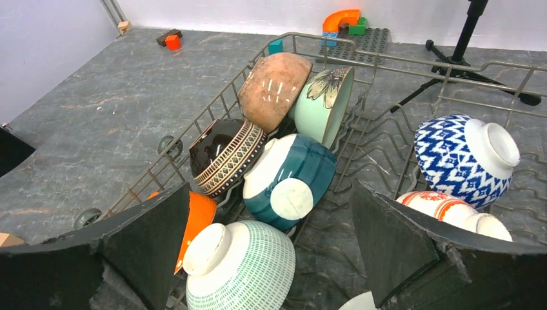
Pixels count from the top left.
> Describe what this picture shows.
Several patterned and coloured bowls are tipped on their sides in a wire rack on a grey floor.
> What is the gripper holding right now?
Nothing
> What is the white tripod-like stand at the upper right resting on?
The grey floor, but the stand is black
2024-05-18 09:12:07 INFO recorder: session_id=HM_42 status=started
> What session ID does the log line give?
The session ID is HM_42.
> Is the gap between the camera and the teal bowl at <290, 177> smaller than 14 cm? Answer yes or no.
no
